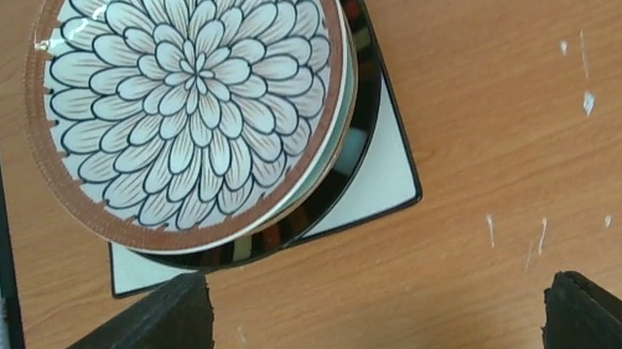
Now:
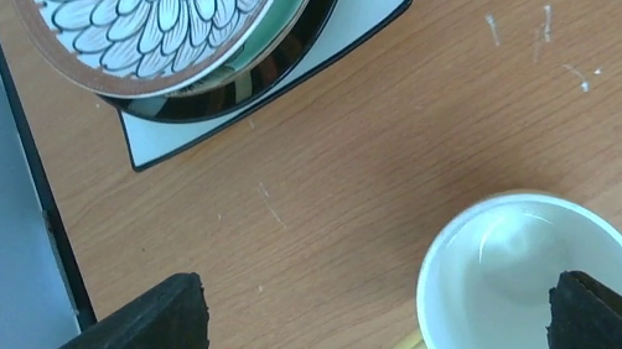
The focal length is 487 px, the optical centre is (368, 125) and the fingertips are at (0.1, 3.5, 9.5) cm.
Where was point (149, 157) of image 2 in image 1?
[130, 287]
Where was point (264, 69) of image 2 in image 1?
[267, 235]
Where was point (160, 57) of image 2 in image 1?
[165, 202]
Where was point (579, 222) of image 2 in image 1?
out of view
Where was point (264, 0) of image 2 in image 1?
[284, 188]
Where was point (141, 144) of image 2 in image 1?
[124, 272]
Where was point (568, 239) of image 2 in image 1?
out of view
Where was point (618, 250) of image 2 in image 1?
out of view
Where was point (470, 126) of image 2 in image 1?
[455, 319]
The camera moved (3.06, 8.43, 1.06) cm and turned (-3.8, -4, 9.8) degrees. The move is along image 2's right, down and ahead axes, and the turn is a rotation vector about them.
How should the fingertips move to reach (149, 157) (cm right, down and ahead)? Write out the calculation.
Same point in image 1: (130, 287)
Lens distortion: small
Without the rotation = (130, 287) rotated by (3.8, 4, -9.8) degrees = (202, 281)
Parallax in y = 281 - 157 = 124 px
Pixels from centre = 281 - 125 = 156 px
Depth = (focal length × move down - pixels from centre × move ahead) / parallax = (487 × 8.43 - 156 × 1.06) / 124 = (4105.41 - 165.36) / 124 = 3940.05 / 124 = 31.8 cm
Right of the camera ≈ -14.5 cm
Down from the camera ≈ 2.1 cm
From the fingertips = (right, down, depth) - fingertips = (-14.5, 2.1, 31.8) - (0.1, 3.5, 9.5) = (-14.6, -1.4, 22.3) cm
Between the fingers? no
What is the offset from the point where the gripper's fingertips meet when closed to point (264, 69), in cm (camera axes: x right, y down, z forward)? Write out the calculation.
Same point in image 1: (267, 235)
Lens distortion: small
Without the rotation = (267, 235) rotated by (3.8, 4, -9.8) degrees = (320, 213)
Parallax in y = 213 - 69 = 144 px
Pixels from centre = 213 - 125 = 88 px
Depth = (focal length × move down - pixels from centre × move ahead) / parallax = (487 × 8.43 - 88 × 1.06) / 144 = (4105.41 - 93.28) / 144 = 4012.13 / 144 = 27.9 cm
Right of the camera = (x - centre x) × depth / focal length = (264 - 368) × 27.9 / 487 = -6.0 cm
Down from the camera = (y - centre y) × depth / focal length = (69 - 125) × 27.9 / 487 = -3.2 cm
From the fingertips = (right, down, depth) - fingertips = (-6.0, -3.2, 27.9) - (0.1, 3.5, 9.5) = (-6.1, -6.7, 18.4) cm
Between the fingers? no
